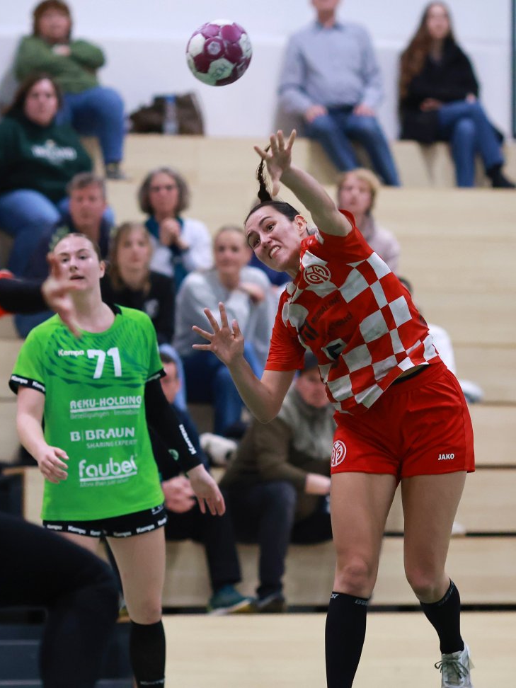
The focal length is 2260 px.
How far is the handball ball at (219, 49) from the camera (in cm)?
809.4
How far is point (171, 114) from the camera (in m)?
17.359
